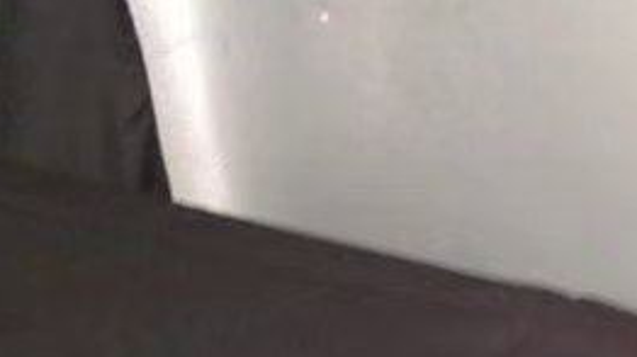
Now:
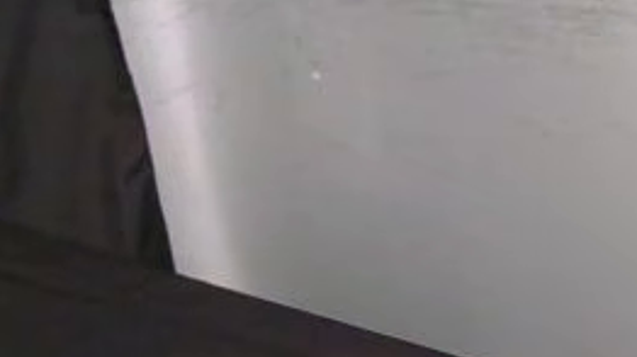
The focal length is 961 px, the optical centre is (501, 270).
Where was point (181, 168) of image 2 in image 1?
[184, 122]
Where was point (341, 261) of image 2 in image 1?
[350, 215]
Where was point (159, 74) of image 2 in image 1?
[162, 21]
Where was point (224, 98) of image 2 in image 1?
[230, 45]
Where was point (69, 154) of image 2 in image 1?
[67, 98]
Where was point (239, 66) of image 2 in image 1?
[245, 11]
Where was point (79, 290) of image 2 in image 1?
[70, 215]
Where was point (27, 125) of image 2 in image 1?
[24, 65]
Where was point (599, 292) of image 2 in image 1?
[621, 239]
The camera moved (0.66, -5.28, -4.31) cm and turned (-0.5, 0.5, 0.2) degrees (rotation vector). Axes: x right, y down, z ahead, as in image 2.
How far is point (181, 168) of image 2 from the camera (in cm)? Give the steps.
In image 1: (184, 122)
Lens distortion: small
With the camera's turn undone = (184, 122) rotated by (0.5, -0.5, -0.2) degrees = (174, 114)
Disparity in y = 114 - 168 = -54 px
Pixels from centre = 114 - 270 = -156 px
Depth = (focal length * move down - pixels from centre * move ahead) / disparity = (961 * (-5.28) - (-156) * (-4.31)) / (-54) = (-5074.08 - 672.36) / (-54) = -5746.44 / (-54) = 106.4 cm
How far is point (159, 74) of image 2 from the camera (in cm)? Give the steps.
In image 1: (162, 21)
Lens distortion: small
With the camera's turn undone = (162, 21) rotated by (0.5, -0.5, -0.2) degrees = (151, 12)
Disparity in y = 12 - 74 = -62 px
Pixels from centre = 12 - 270 = -258 px
Depth = (focal length * move down - pixels from centre * move ahead) / disparity = (961 * (-5.28) - (-258) * (-4.31)) / (-62) = (-5074.08 - 1111.98) / (-62) = -6186.06 / (-62) = 99.8 cm
